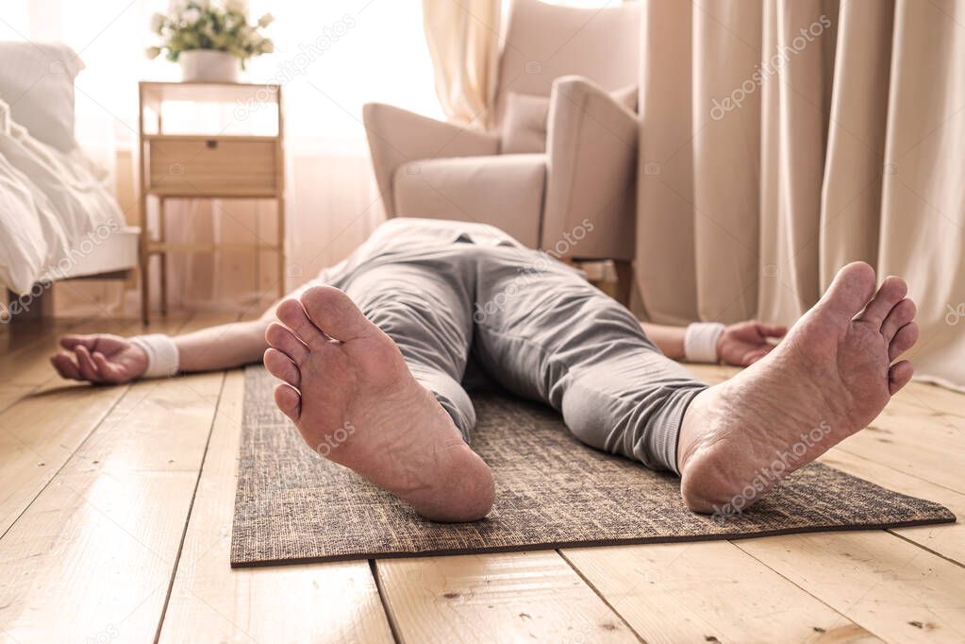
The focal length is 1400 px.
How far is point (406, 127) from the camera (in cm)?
322.7
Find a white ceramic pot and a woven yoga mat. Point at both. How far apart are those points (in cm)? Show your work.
White ceramic pot: pixel (208, 67), depth ~ 327.0 cm
Woven yoga mat: pixel (527, 495), depth ~ 132.7 cm
Gap in the image plane ~ 102.0 cm
Depth gap = 327.0 - 132.7 = 194.3 cm
Total distance = sqrt(gap in the image plane**2 + depth gap**2) = sqrt(102.0**2 + 194.3**2) = 219.4 cm
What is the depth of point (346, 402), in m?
1.17
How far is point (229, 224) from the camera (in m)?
3.74
